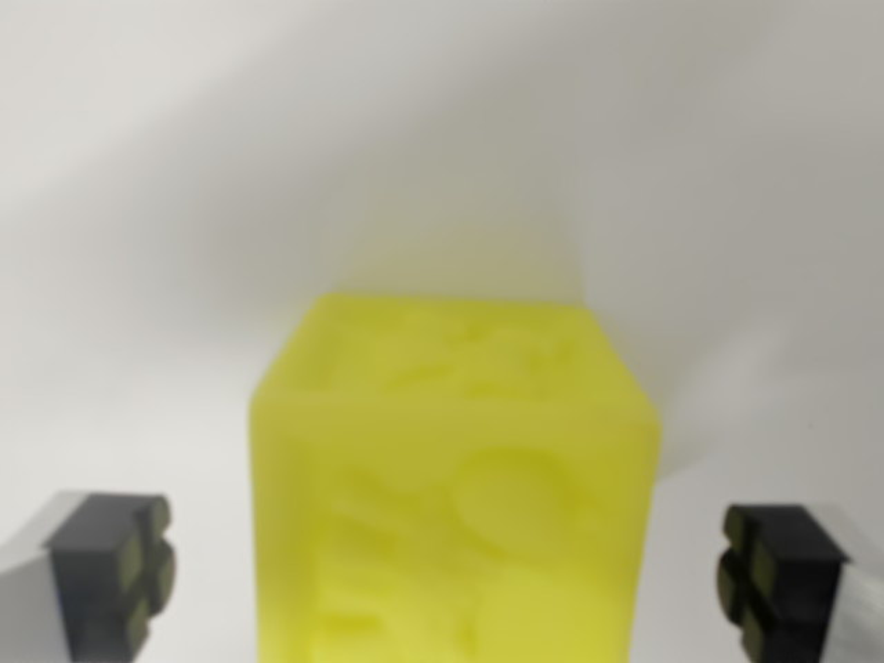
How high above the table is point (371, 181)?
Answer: 0.0 centimetres
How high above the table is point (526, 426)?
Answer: 4.8 centimetres
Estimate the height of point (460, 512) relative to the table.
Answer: 4.9 centimetres
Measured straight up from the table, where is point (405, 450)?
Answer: 4.8 centimetres
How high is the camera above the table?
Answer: 13.4 centimetres
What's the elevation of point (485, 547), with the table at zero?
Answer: 4.9 centimetres
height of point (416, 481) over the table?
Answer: 4.9 centimetres
